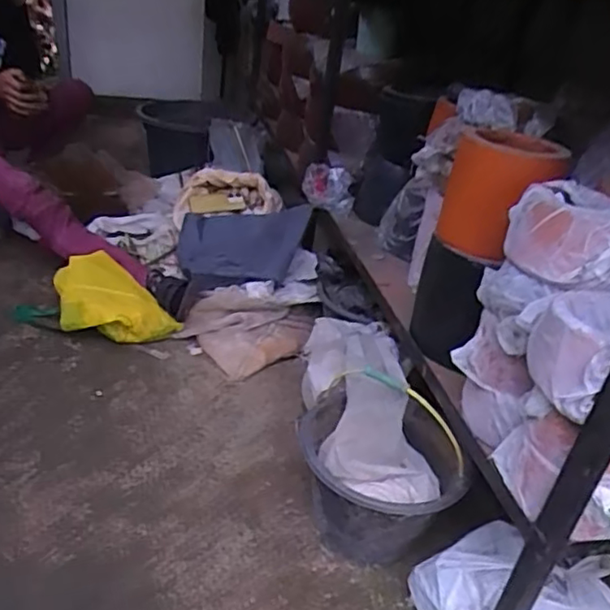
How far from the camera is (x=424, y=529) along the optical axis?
3.419 feet

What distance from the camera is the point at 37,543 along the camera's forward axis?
3.230 feet

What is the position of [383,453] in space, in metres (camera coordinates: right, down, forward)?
(0.137, 0.259, 1.066)

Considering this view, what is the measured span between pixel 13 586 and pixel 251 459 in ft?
1.588

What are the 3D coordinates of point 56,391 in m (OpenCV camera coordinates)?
(-0.552, 0.193, 1.332)

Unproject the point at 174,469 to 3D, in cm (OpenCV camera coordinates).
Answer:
(-25.6, 32.1, 117.6)

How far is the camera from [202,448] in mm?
1237

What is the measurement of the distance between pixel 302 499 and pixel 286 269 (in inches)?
31.83

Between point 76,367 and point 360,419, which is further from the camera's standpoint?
point 76,367

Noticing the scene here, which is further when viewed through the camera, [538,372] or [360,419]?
[360,419]

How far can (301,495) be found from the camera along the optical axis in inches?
45.28

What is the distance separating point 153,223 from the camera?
2046mm

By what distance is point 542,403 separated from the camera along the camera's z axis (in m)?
0.720

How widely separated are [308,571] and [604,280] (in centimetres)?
64.9

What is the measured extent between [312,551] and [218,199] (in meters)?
1.172

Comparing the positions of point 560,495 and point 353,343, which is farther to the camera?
point 353,343

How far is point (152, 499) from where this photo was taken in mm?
1101

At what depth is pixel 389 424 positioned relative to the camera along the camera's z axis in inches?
41.10

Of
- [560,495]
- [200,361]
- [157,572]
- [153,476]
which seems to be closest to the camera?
[560,495]

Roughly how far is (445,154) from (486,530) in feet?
2.229

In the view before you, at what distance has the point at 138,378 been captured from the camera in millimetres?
1400

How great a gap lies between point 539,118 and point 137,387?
97.6cm

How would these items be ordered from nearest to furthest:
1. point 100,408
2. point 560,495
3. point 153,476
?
point 560,495
point 153,476
point 100,408
